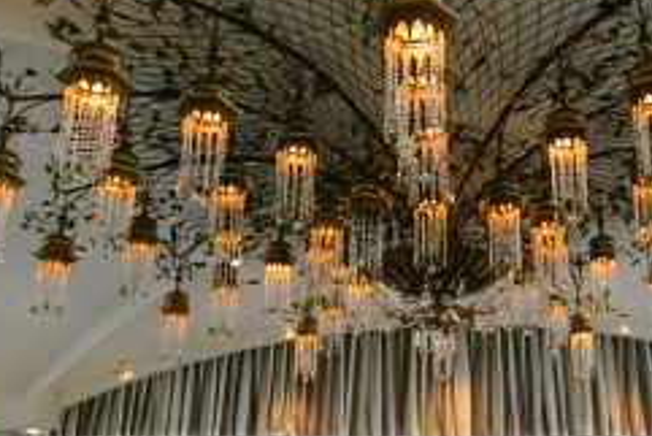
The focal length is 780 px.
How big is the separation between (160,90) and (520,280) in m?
2.77

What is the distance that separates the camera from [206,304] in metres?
9.69

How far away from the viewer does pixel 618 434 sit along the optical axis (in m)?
10.2

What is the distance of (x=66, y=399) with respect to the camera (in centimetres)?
1133

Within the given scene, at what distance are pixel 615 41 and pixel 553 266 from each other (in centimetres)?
175

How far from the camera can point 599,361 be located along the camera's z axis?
10.6 m

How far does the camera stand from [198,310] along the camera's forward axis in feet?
32.4

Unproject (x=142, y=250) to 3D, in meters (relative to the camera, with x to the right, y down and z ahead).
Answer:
(-1.07, 0.21, 4.86)

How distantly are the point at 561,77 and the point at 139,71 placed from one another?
2485 mm

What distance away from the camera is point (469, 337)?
11075 mm

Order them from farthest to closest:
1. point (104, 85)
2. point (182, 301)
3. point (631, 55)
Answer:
point (182, 301)
point (631, 55)
point (104, 85)

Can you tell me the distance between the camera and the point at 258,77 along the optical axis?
15.7 feet

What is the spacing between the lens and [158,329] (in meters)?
10.0

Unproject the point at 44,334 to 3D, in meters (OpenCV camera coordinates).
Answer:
(-3.24, 1.40, 9.59)

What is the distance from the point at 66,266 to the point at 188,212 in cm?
185

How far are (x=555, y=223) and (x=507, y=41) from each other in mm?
1068

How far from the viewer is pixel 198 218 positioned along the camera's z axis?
22.2 ft

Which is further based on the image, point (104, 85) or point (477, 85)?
point (477, 85)

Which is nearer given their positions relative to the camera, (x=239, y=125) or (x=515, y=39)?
(x=515, y=39)

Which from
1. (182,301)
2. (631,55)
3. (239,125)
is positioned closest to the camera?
(631,55)

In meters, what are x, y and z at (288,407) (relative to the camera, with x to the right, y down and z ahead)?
(-0.50, 2.72, 11.07)

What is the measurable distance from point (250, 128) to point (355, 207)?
1208mm
